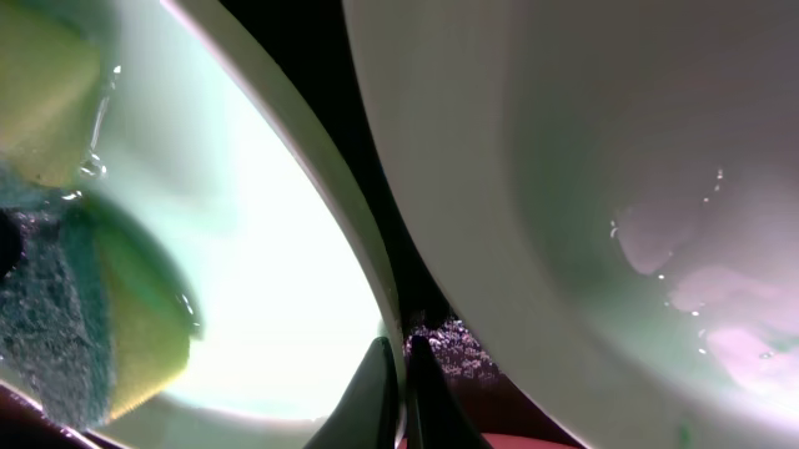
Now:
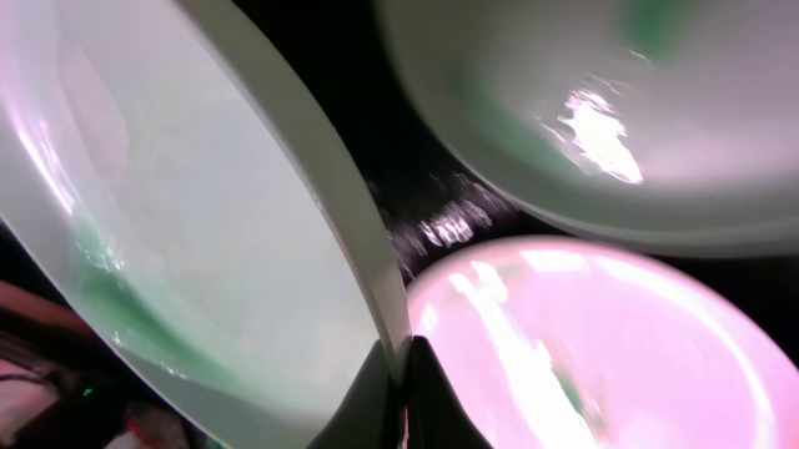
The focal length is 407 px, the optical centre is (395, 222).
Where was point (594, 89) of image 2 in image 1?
out of view
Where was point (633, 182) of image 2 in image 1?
out of view
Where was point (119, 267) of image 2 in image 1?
out of view
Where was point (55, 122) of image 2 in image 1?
out of view
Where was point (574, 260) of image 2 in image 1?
out of view
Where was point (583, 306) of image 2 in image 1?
out of view
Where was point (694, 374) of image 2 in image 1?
out of view
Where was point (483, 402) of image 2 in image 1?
out of view
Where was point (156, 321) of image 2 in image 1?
out of view
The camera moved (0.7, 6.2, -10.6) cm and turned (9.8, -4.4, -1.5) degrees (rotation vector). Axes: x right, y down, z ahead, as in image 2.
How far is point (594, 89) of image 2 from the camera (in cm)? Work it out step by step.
In image 1: out of view, so can't triangulate
Depth ≈ 15.1 cm
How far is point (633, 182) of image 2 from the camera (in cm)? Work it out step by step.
In image 1: out of view, so can't triangulate
Depth ≈ 15.8 cm
